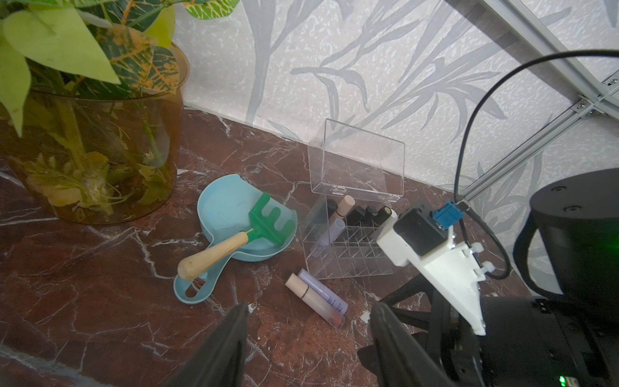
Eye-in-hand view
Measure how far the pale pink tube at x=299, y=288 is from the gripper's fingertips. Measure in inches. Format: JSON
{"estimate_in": 8.3}
